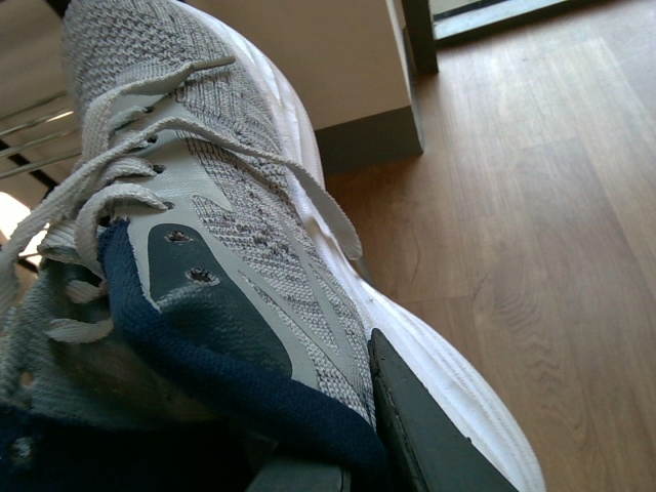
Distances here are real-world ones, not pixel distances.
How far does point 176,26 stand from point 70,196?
84 millimetres

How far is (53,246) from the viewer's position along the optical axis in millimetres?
100

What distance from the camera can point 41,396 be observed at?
103mm

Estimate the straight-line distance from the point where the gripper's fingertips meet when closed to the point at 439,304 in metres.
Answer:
0.543

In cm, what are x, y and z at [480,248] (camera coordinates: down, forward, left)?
(-0.4, 64.2, -23.9)

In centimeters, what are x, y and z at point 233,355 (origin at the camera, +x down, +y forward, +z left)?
(1.6, 6.4, 1.5)

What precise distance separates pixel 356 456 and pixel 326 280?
0.137 feet

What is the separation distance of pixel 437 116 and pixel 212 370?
85.3cm

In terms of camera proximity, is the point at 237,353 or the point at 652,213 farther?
the point at 652,213

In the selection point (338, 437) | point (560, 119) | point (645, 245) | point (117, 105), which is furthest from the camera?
point (560, 119)

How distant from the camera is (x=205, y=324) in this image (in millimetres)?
65

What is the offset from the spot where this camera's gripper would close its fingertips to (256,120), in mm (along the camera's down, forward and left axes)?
(-67, 38, 32)

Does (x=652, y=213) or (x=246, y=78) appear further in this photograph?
(x=652, y=213)

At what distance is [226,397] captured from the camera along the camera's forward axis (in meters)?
0.062

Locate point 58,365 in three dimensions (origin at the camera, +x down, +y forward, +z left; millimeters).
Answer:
(30, 104, 69)

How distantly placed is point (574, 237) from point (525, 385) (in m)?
0.239

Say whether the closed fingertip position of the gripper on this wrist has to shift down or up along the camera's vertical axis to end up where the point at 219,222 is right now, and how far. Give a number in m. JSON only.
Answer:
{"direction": "up", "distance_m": 0.029}

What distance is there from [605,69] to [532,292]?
0.483 meters

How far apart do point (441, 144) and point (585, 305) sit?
0.384 metres

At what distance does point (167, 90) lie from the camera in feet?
0.431

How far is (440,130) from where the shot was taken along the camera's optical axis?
0.799 m

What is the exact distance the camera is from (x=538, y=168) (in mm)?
684

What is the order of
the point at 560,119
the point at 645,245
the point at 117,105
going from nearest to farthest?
the point at 117,105 < the point at 645,245 < the point at 560,119

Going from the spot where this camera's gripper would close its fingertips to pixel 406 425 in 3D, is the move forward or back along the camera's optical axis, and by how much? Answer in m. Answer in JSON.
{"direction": "back", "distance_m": 0.034}

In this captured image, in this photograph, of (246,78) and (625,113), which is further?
(625,113)

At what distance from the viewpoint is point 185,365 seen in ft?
0.202

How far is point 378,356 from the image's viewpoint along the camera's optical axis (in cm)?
8.1
